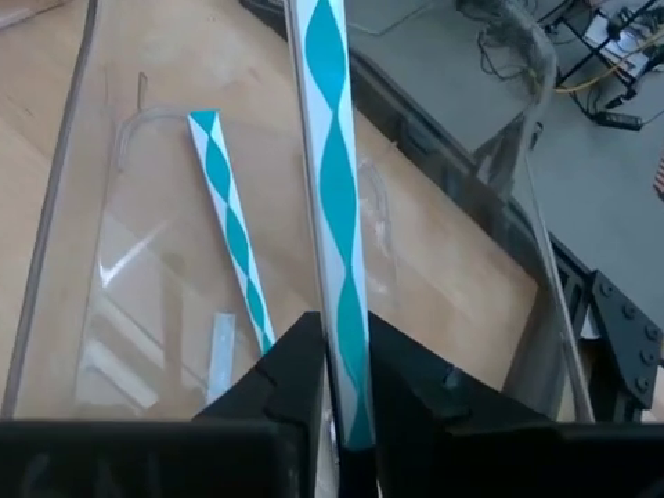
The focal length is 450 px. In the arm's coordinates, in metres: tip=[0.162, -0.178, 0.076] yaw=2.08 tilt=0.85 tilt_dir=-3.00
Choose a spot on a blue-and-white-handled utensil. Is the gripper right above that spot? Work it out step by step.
Blue-and-white-handled utensil: pixel (331, 180)
Spot straight below the gripper: (234, 377)
Gap right in the picture ≈ -0.019 m (as if seen from straight overhead; perspective puts the point's pixel right of the landing spot)
Gap up in the picture ≈ 0.015 m
Picture right, in the arm's axes = (cos(yaw), sin(yaw)) = (cos(2.08), sin(2.08)) = (-0.487, 0.873)
Picture up, in the arm's axes = (-sin(yaw), cos(yaw)) = (-0.873, -0.487)
Move = gap right × picture right + gap up × picture up = -0.019 × (-0.487, 0.873) + 0.015 × (-0.873, -0.487) = (-0.004, -0.024) m
Target = tip + move = (0.162, -0.178) + (-0.004, -0.024) = (0.158, -0.202) m
Length of the move = √((-0.004)² + (-0.024)²) = 0.024 m
Lined up (within 0.02 m)? 0.024 ≥ 0.02, so no
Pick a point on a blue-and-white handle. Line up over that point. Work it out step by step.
Blue-and-white handle: pixel (342, 345)
Spot straight below the gripper: (234, 377)
Gap right in the picture ≈ -0.011 m (as if seen from straight overhead; perspective puts the point's pixel right of the landing spot)
Gap up in the picture ≈ -0.010 m (as if seen from straight overhead; perspective puts the point's pixel above the landing spot)
Picture right, in the arm's axes = (cos(yaw), sin(yaw)) = (cos(2.08), sin(2.08)) = (-0.487, 0.873)
Picture up, in the arm's axes = (-sin(yaw), cos(yaw)) = (-0.873, -0.487)
Move = gap right × picture right + gap up × picture up = -0.011 × (-0.487, 0.873) + (-0.010) × (-0.873, -0.487) = (0.014, -0.005) m
Target = tip + move = (0.162, -0.178) + (0.014, -0.005) = (0.176, -0.183) m
Length of the move = √(0.014² + (-0.005)²) = 0.015 m
Already lined up (within 0.02 m)? 0.015 < 0.02, so yes
